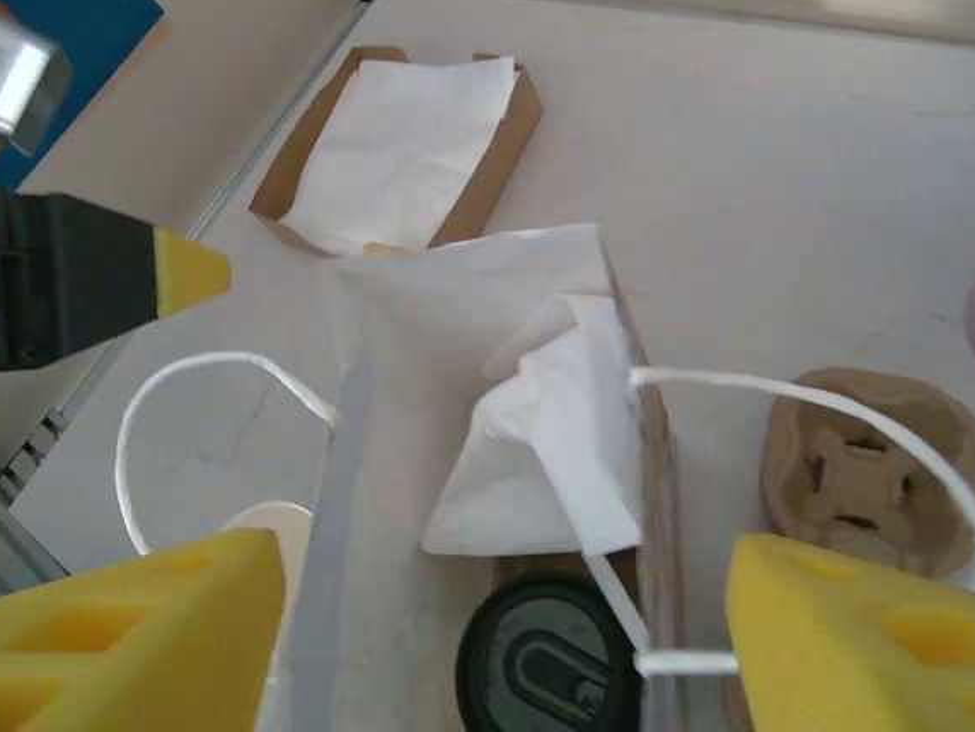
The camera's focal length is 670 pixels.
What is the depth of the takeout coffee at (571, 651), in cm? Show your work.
Physical span ≈ 7.9 cm
Edges: (459, 651), (633, 651)
Span in the image = 633 - 459 = 174 px
Distance = focal length * physical span / span in the image = 670 * 7.9 / 174 = 30.4 cm
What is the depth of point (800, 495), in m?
0.381
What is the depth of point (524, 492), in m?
0.316
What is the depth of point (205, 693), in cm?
7.2
